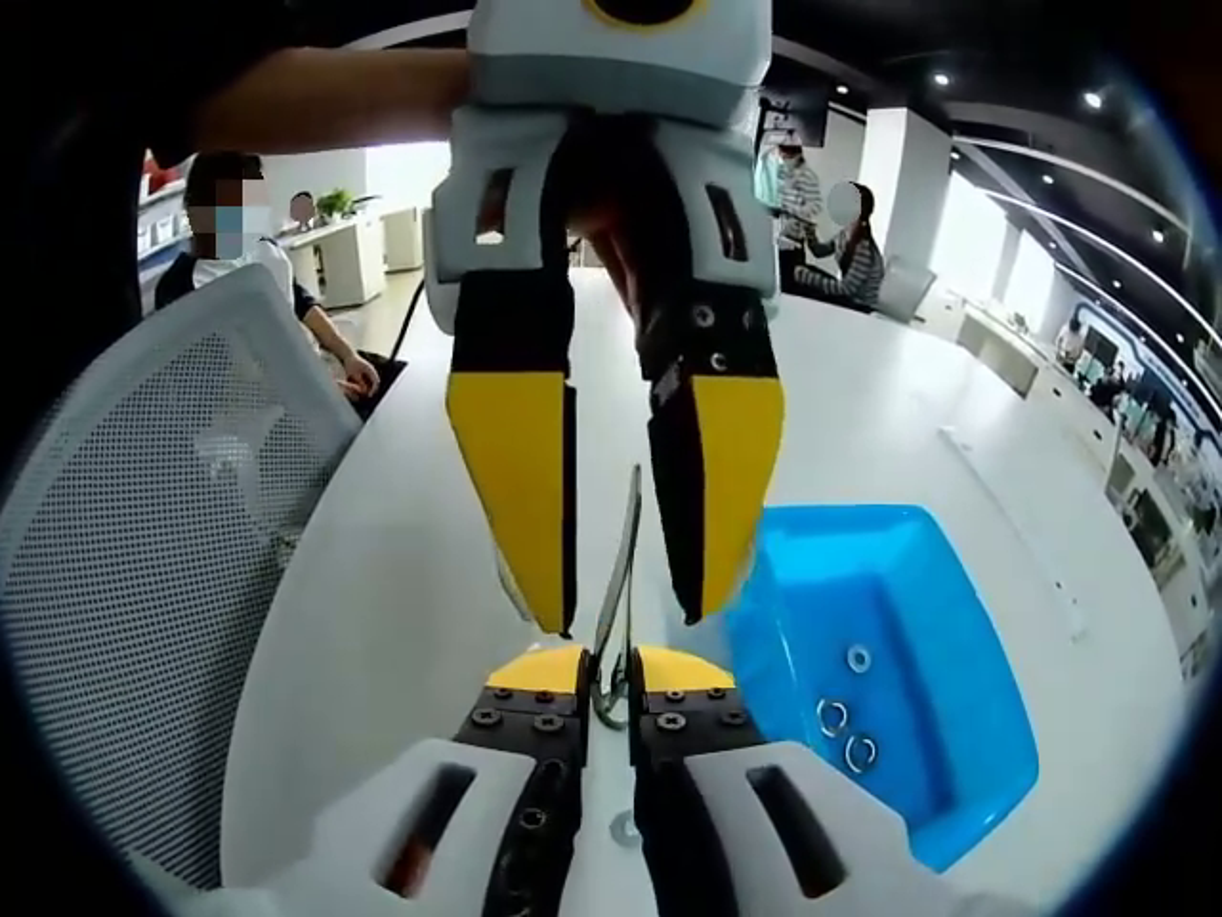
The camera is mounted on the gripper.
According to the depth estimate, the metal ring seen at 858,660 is 16cm from the camera.
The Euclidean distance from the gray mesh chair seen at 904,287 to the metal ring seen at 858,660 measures 233cm.
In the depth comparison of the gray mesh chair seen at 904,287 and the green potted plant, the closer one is the gray mesh chair.
